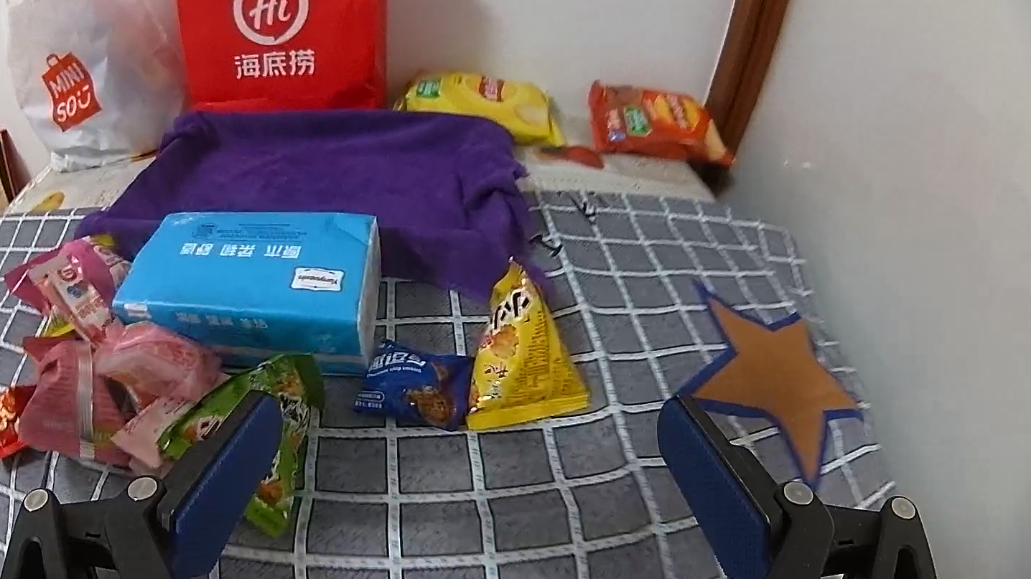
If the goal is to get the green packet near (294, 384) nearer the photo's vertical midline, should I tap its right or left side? left
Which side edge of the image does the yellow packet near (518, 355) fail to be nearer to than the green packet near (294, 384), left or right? left
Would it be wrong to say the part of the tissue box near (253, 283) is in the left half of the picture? no
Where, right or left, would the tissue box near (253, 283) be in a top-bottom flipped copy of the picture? left
